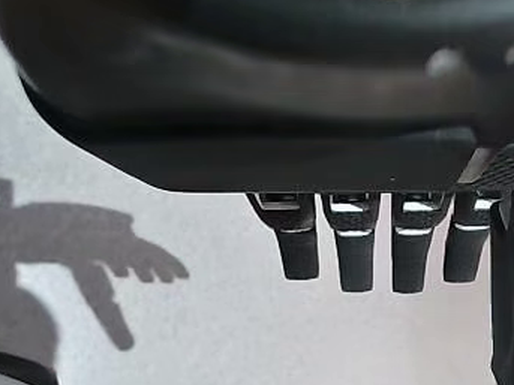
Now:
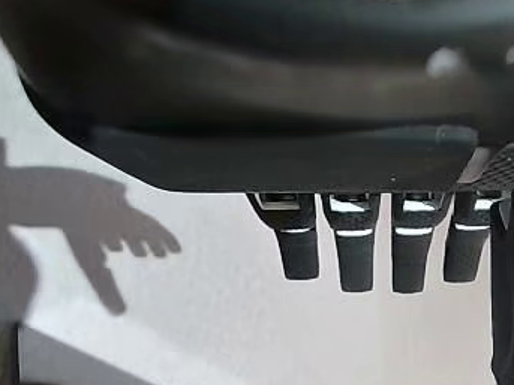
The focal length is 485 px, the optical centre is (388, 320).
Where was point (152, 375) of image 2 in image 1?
out of view
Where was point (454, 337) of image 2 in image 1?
out of view
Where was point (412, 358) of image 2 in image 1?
out of view
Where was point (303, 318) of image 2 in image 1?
out of view
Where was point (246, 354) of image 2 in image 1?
out of view
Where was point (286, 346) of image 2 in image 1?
out of view
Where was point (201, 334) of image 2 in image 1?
out of view
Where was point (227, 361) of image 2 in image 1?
out of view
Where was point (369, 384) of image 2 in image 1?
out of view
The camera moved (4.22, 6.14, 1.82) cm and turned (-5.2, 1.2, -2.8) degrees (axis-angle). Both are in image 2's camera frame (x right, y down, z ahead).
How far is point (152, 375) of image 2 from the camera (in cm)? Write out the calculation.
Same point in image 1: out of view, so can't triangulate
Depth ~ 65.9 cm
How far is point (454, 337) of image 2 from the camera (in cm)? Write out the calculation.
Same point in image 1: out of view, so can't triangulate
Depth ~ 110.3 cm
